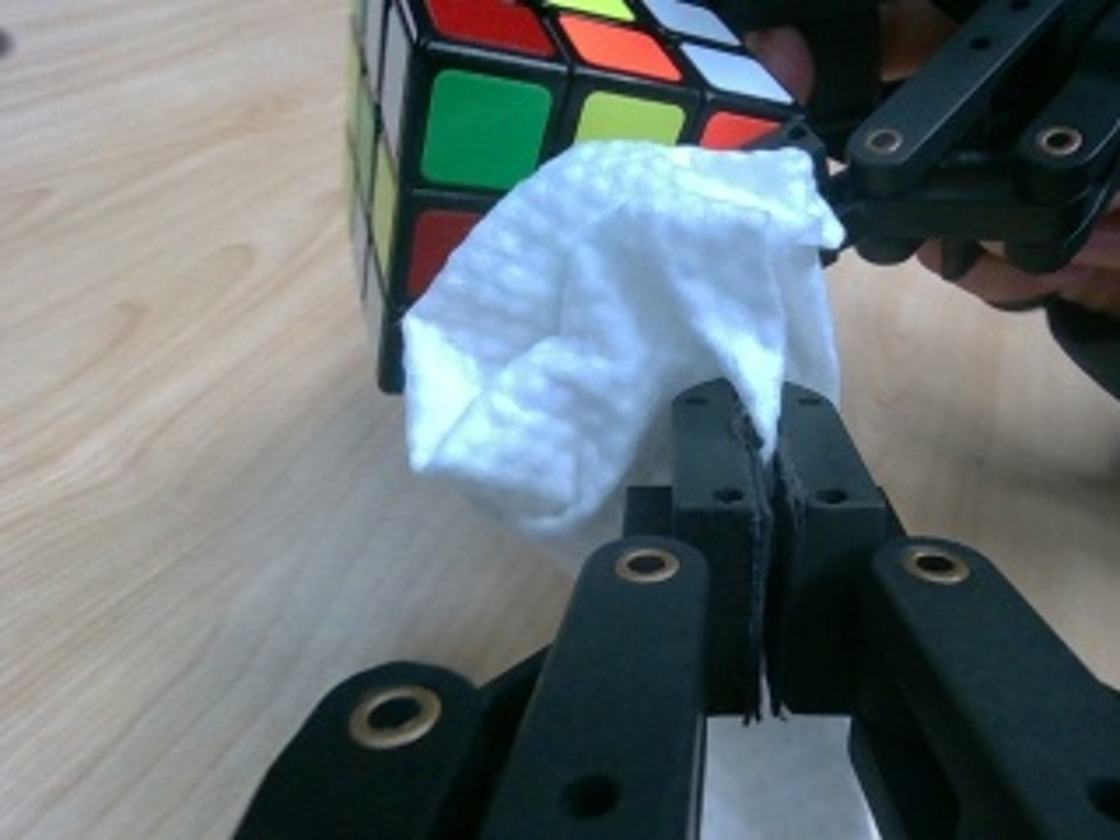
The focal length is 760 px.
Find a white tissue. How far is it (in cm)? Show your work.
Position in the image: (631, 285)
Edge pixels: (410, 456), (825, 207)
Apparent size = √((825 − 410)² + (456 − 207)²) = 484 px
Physical size ≈ 6.0 cm
Distance from the camera = focal length × physical size ÷ apparent size = 760 × 6.0 ÷ 484 = 9.4 cm
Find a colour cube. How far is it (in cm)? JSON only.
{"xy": [491, 78], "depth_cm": 9.1}
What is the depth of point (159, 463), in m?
0.20
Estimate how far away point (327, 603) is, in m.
0.18
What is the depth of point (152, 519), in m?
0.18
